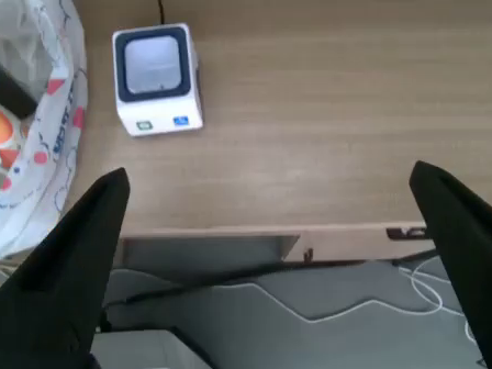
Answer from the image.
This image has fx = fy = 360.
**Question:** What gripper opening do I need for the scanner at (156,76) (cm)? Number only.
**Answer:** 9.2

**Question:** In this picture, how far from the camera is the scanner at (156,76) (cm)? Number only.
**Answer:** 41.0

